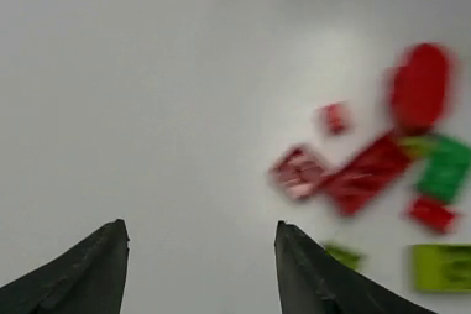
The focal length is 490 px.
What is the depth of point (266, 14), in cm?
40.1
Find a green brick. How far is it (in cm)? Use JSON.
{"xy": [443, 267], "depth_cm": 32.8}
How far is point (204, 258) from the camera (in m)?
0.37
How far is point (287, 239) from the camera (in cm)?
13.3
